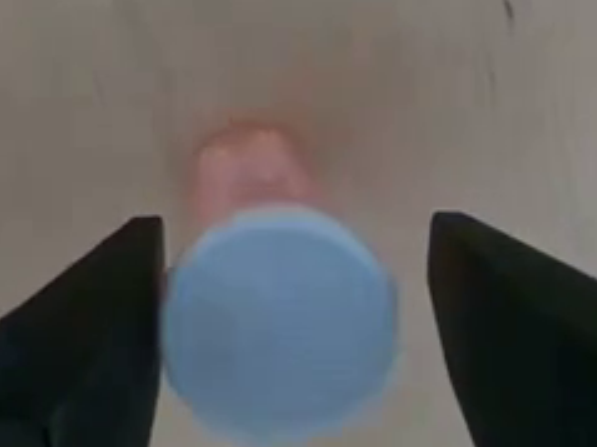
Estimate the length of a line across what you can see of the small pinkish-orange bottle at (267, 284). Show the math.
Real size: about 2.5 cm
Edges: (168, 284), (393, 284)
Size in the image = 393 - 168 = 225 px
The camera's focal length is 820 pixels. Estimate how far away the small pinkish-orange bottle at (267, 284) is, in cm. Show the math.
Distance from the camera = focal length * real size / size in the image = 820 * 2.5 / 225 = 9.1 cm
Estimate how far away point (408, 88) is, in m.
0.146
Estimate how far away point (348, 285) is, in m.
0.089
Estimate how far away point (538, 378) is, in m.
0.079
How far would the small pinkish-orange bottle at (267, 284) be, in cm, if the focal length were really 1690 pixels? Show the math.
Distance from the camera = focal length * real size / size in the image = 1690 * 2.5 / 225 = 18.8 cm
